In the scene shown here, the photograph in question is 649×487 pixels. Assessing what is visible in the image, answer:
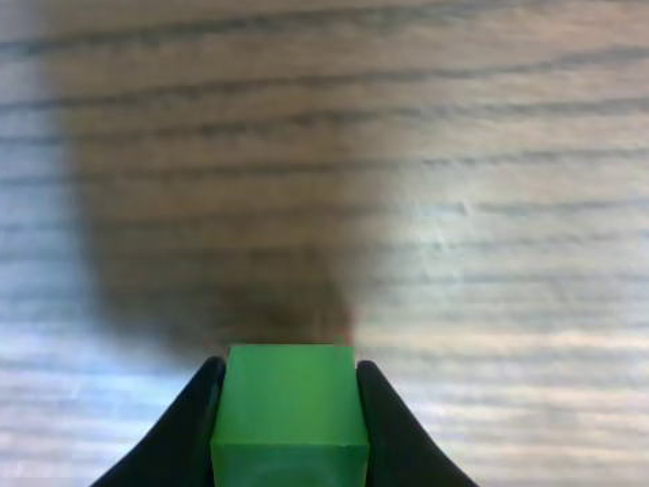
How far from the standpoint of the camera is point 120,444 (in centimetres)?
11.1

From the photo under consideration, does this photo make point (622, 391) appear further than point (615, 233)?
Yes

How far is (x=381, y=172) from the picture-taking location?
8.8cm

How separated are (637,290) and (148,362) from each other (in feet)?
0.368

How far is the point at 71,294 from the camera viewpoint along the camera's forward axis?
9.2cm

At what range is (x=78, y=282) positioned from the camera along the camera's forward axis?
9.1cm

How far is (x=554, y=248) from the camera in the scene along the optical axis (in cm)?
9.7

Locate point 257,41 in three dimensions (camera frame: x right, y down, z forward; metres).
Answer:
(-0.012, -0.035, 0.076)

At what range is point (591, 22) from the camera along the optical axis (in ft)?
0.264

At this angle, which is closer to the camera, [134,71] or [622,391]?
[134,71]

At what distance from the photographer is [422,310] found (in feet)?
0.335

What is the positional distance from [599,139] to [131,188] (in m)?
0.091

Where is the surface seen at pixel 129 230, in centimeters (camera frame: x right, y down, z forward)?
(-4.0, -0.3, 8.8)

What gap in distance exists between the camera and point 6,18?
70 mm

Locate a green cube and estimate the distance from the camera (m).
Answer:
(289,406), 0.076 m

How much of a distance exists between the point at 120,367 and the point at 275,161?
62mm

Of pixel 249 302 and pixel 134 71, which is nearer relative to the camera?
pixel 134 71

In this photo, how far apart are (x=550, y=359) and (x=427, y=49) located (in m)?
0.079
